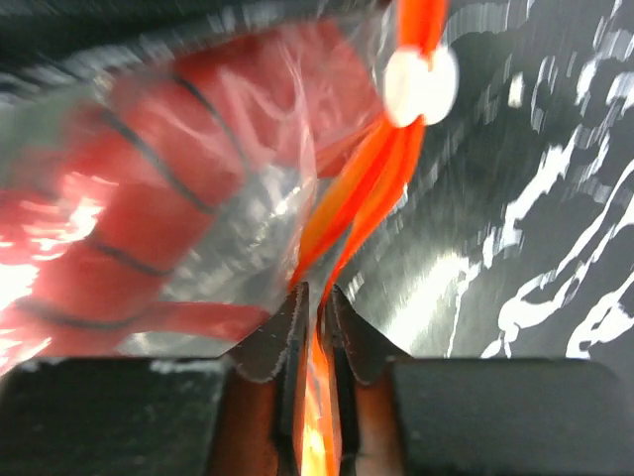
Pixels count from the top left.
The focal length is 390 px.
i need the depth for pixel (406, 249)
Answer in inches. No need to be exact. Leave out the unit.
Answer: 7
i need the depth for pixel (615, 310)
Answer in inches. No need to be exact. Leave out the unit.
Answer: 7
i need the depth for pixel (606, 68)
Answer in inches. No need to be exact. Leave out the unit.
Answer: 6
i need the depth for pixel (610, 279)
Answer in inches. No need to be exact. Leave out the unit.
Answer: 7
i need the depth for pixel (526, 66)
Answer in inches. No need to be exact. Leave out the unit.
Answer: 6
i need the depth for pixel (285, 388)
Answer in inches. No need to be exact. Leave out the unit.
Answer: 3
